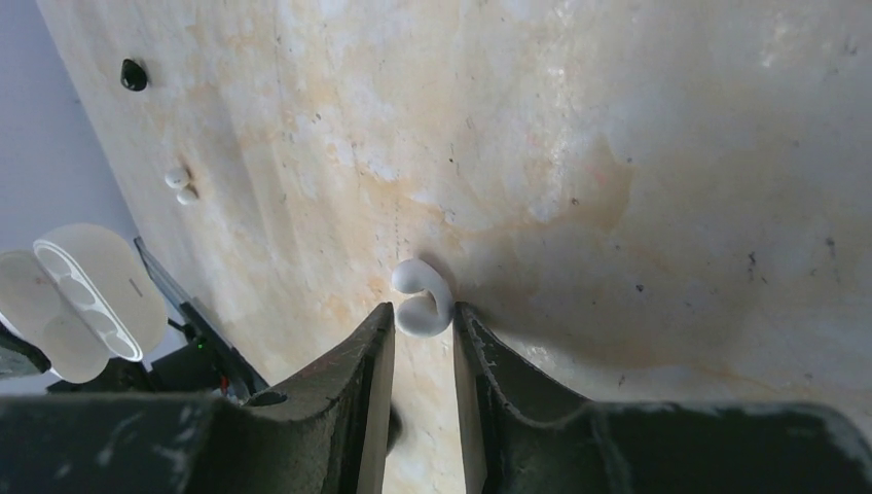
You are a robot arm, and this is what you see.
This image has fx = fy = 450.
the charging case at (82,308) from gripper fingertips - 0.154 m
